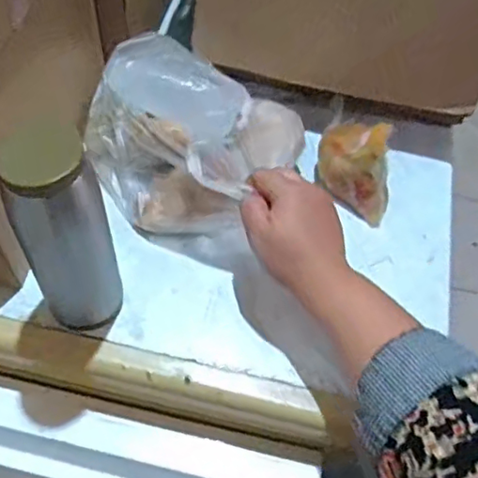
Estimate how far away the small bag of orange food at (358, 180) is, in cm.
61.0
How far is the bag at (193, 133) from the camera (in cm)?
60.4
